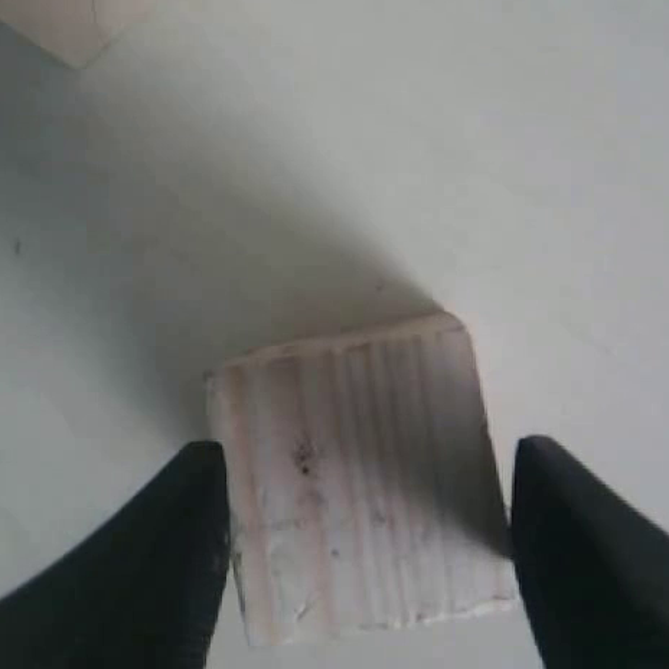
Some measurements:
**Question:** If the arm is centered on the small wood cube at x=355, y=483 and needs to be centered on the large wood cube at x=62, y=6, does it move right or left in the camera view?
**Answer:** left

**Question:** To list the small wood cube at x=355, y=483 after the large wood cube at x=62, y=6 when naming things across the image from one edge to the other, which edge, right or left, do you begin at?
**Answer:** left

